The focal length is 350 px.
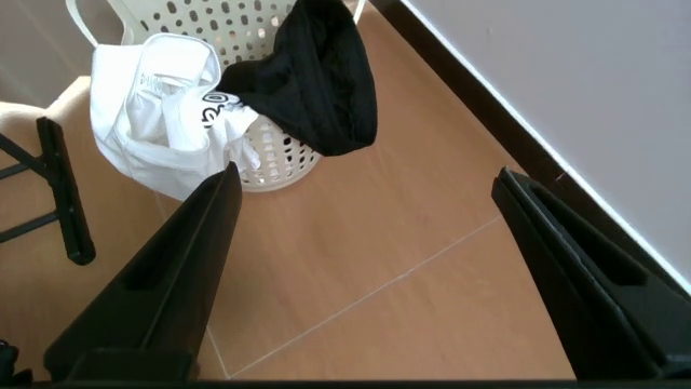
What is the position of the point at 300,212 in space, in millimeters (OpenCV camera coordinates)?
(-96, 39, 797)

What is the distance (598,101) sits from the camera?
668 millimetres

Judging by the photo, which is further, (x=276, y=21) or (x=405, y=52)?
(x=405, y=52)

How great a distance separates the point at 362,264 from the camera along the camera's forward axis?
2.449 ft

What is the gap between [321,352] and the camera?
26.03 inches

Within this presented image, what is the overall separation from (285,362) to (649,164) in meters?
0.769

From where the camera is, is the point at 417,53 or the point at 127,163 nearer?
the point at 127,163

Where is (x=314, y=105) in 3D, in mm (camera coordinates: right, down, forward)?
(-41, -130, 507)

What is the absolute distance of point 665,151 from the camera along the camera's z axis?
61.0 centimetres

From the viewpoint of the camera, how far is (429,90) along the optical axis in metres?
0.991

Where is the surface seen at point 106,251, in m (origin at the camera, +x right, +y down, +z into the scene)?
(-0.502, 0.119, 0.737)

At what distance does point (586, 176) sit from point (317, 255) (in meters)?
0.613

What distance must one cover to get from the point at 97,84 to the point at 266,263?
16.98 inches

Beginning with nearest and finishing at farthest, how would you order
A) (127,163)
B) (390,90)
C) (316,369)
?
(127,163) → (316,369) → (390,90)

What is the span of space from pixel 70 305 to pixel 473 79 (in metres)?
1.048

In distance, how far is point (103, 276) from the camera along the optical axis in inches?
28.02

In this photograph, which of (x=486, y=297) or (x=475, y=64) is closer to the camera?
(x=486, y=297)

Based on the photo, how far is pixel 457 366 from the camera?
660 mm

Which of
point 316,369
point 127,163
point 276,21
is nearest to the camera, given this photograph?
point 127,163

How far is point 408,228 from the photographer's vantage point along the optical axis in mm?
789

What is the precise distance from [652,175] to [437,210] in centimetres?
40.2

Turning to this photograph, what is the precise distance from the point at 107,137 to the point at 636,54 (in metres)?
0.845

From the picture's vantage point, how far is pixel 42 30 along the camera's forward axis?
0.798 m
